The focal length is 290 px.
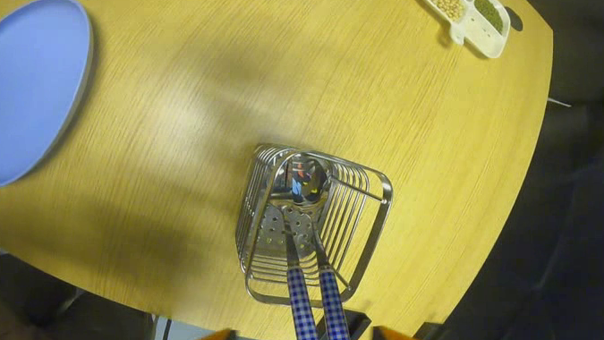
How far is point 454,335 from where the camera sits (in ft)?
1.303

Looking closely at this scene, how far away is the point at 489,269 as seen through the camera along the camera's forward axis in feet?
1.350

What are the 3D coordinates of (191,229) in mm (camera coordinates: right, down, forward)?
(-95, 56, 235)

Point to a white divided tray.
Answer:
(464,7)

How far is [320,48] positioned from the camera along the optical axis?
24.9 cm

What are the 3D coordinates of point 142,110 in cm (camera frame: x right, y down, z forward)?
(-13.0, -6.2, 21.4)

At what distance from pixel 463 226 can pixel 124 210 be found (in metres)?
0.366

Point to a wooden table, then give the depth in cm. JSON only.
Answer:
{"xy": [230, 65], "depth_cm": 23.1}

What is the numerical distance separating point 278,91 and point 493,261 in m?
0.469

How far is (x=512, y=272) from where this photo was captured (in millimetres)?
415

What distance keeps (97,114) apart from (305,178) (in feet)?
0.637

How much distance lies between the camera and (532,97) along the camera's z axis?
33.8 centimetres

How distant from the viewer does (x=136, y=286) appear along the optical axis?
0.732 ft

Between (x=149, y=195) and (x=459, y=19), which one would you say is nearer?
(x=149, y=195)

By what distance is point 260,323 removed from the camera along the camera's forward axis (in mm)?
263

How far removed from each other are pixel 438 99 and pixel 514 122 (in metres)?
0.150

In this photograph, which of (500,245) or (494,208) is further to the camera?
(500,245)

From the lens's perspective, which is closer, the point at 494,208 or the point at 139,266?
the point at 139,266

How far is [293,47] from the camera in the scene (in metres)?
0.243
